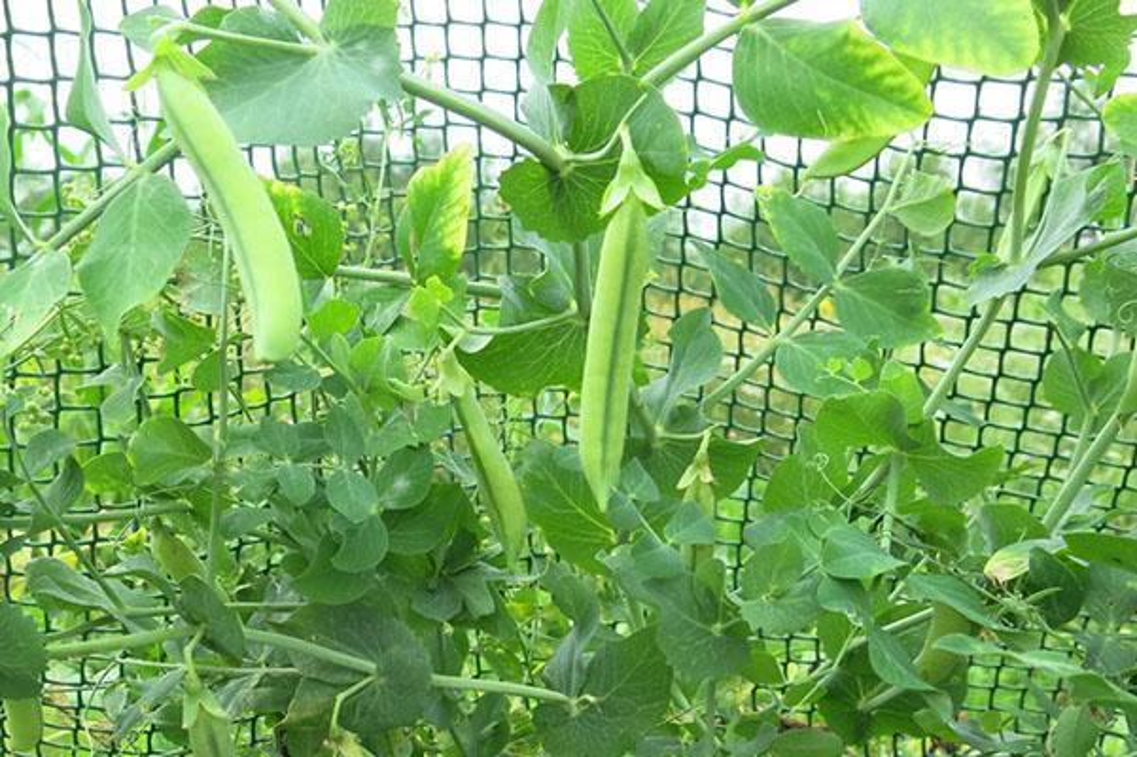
Q: would the large green leaf at (825, 82) be more than 1.3 cm across
A: Yes
Q: Between the green pea pod at (612, 345) and the large green leaf at (825, 82), who has larger size in reality?
A: The green pea pod is bigger in reality.
